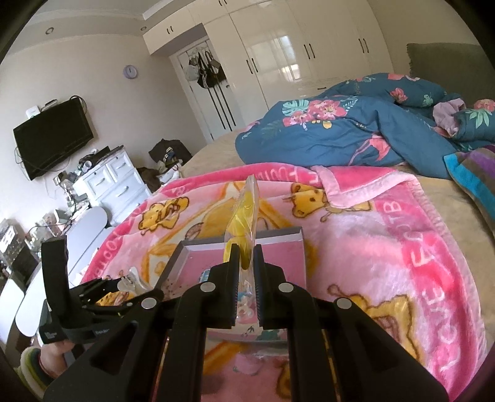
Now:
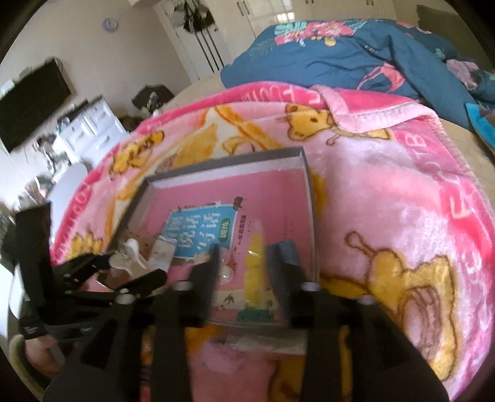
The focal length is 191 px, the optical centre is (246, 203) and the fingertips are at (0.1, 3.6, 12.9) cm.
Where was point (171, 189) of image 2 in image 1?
[202, 252]
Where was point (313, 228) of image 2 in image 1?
[306, 284]
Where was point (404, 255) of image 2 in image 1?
[369, 297]
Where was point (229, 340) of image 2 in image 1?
[251, 352]
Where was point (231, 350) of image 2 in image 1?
[252, 358]
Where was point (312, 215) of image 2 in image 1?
[306, 275]
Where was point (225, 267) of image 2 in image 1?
[248, 308]
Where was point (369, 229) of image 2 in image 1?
[345, 282]
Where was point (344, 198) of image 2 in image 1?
[329, 261]
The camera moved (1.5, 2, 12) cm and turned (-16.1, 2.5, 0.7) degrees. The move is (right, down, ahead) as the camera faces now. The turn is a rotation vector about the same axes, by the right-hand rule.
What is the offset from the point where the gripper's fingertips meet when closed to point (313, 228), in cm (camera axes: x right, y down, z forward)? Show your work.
In image 1: (306, 284)
Lens distortion: too large to triangulate
Estimated depth ≈ 18.1 cm
Right of the camera ≈ 6.7 cm
Down from the camera ≈ 2.6 cm
From the fingertips = (right, down, depth) - fingertips = (6.7, 2.6, 18.1) - (0.1, 3.6, 12.9) = (6.6, -1.0, 5.2) cm
Between the fingers? no
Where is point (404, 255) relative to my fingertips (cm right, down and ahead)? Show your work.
In image 1: (369, 297)
Lens distortion: too large to triangulate
Estimated depth ≈ 14.3 cm
Right of the camera ≈ 16.7 cm
Down from the camera ≈ 5.5 cm
From the fingertips = (right, down, depth) - fingertips = (16.7, 5.5, 14.3) - (0.1, 3.6, 12.9) = (16.6, 1.9, 1.4) cm
Between the fingers? no
